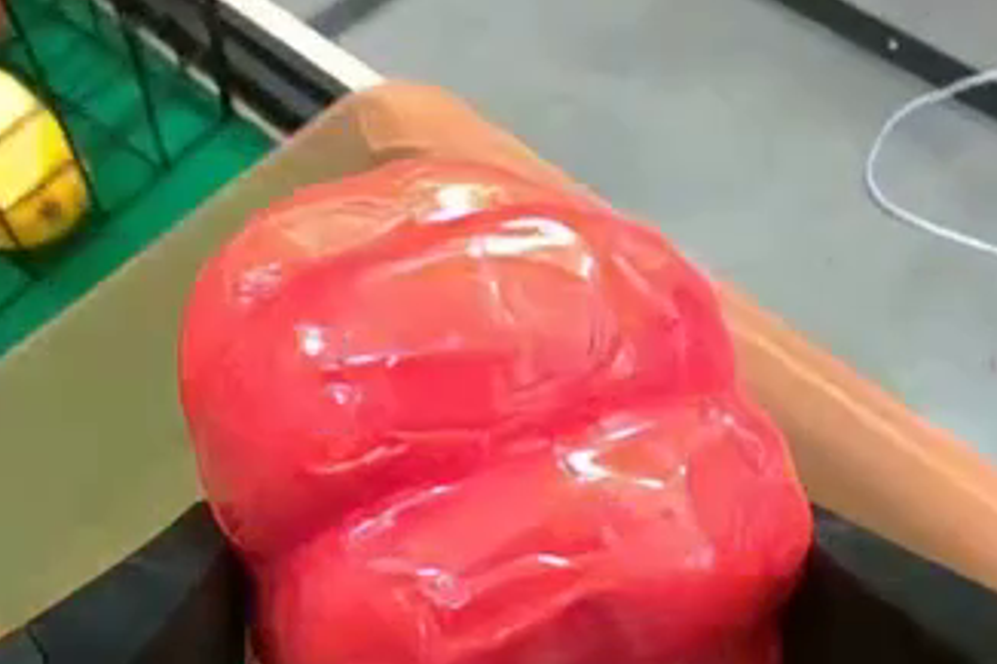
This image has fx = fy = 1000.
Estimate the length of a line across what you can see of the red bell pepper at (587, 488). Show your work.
True span ≈ 5.1 cm
Opposite edges: (251, 595), (773, 430)
Apparent span = √((773 - 251)² + (595 - 430)²) = 547 px
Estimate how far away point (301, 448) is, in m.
0.08
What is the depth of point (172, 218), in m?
0.33
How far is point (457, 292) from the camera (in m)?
0.09
